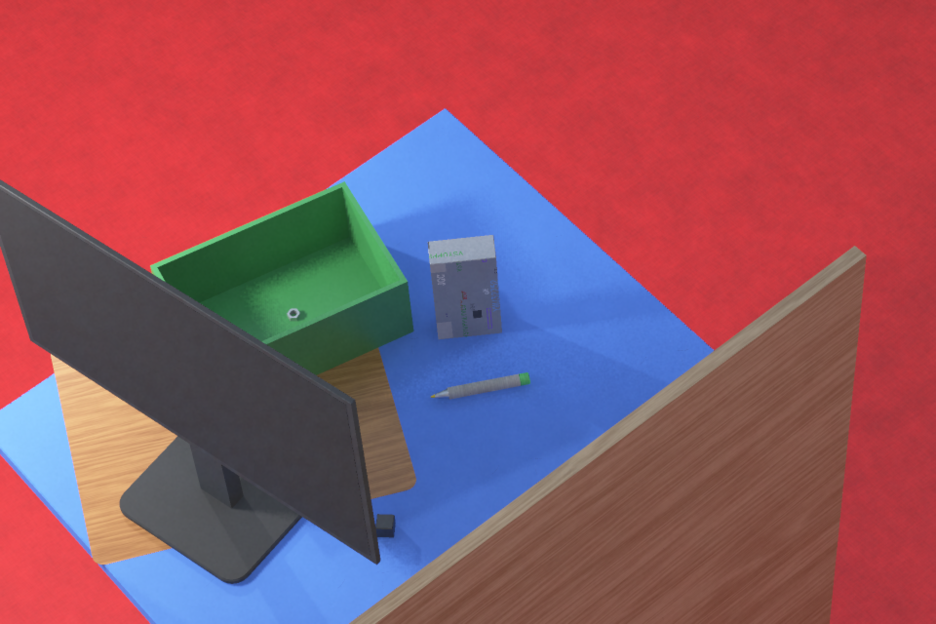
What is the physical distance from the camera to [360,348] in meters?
3.930

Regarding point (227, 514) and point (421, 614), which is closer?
point (421, 614)

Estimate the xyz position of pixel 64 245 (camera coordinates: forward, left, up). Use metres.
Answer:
(3.492, 0.499, 0.083)

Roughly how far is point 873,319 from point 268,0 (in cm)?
134.6

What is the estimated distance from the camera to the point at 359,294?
4000 mm

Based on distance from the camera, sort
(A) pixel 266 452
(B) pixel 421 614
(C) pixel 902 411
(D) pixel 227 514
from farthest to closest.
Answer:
(C) pixel 902 411 → (D) pixel 227 514 → (A) pixel 266 452 → (B) pixel 421 614

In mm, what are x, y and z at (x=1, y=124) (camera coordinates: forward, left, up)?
(5271, 872, 351)

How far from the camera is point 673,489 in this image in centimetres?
348.3

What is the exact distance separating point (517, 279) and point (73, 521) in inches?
28.08

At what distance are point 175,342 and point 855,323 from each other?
33.43 inches

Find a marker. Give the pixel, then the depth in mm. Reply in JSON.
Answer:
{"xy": [484, 386], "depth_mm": 3883}

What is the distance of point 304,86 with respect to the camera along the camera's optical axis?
5.283 metres

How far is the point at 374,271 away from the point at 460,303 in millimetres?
173

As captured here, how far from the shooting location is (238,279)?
4010mm

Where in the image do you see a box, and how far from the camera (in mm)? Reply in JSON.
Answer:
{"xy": [465, 287], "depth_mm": 3855}

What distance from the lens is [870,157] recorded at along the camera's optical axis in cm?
511.2

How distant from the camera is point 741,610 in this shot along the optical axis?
3.898 m

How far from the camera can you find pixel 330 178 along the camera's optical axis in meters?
5.152

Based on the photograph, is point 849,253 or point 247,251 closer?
point 849,253
